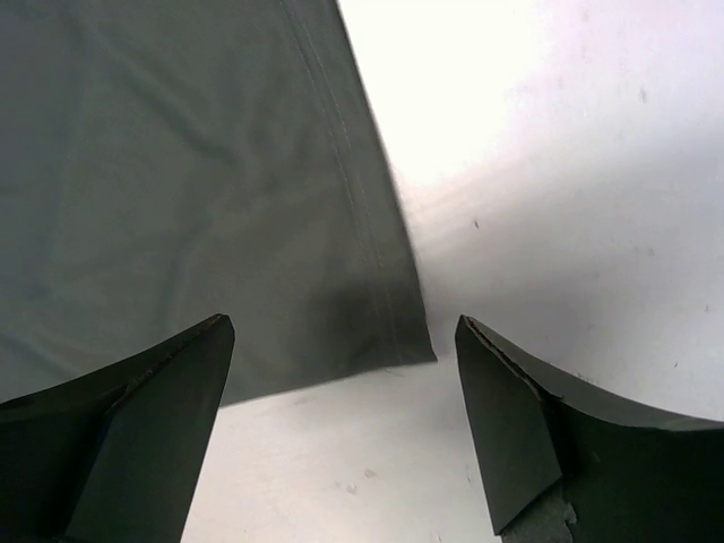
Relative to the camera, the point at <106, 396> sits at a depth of 8.0 cm.
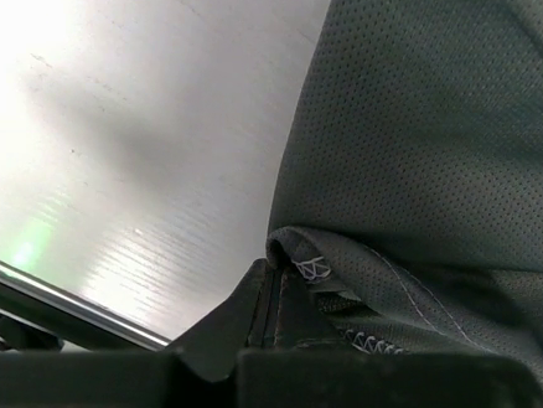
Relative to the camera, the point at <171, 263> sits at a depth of 15.9 cm.
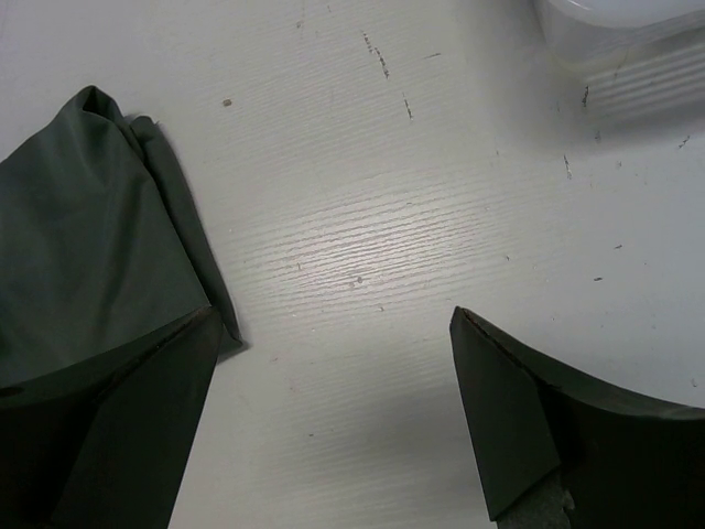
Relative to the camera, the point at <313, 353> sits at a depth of 27.5 cm.
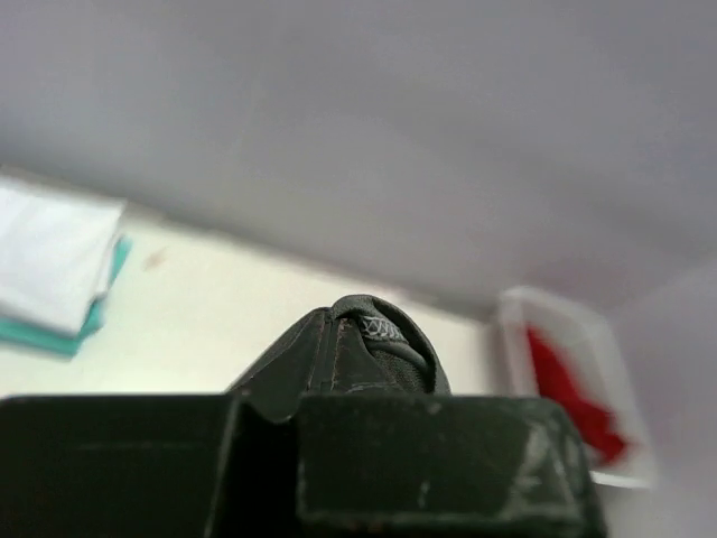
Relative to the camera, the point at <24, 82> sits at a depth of 53.5 cm.
